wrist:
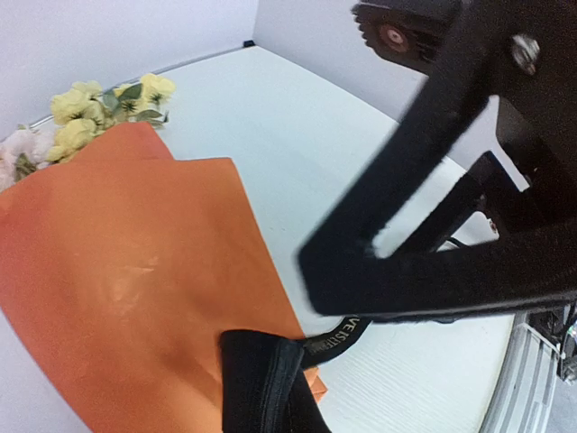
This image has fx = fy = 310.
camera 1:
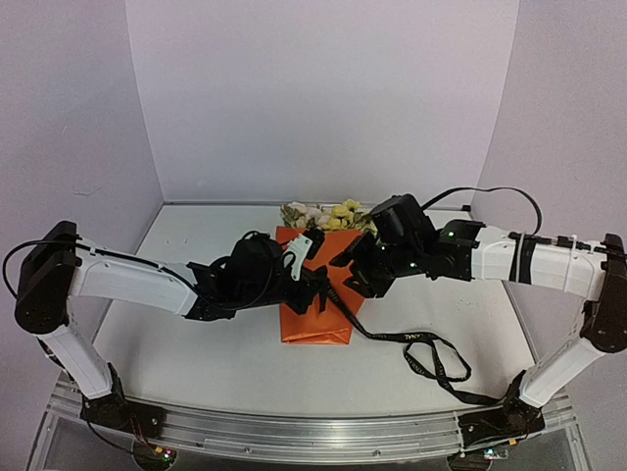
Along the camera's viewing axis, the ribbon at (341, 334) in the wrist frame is 24.2 cm out.
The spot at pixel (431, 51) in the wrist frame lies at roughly 10.0 cm from the camera.
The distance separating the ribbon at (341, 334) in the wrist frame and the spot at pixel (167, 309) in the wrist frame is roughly 14.2 cm.
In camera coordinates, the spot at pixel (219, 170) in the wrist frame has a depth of 30.3 cm.
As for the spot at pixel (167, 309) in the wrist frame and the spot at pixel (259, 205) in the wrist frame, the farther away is the spot at pixel (259, 205) in the wrist frame.
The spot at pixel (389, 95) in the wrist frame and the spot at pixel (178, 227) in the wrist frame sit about 50.0 cm from each other.
